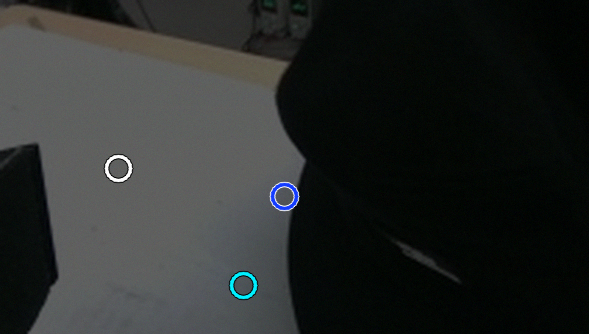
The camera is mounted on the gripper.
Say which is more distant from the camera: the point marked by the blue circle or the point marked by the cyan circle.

The point marked by the blue circle.

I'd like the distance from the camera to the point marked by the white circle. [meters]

~0.493 m.

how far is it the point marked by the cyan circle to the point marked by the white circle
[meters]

~0.171 m.

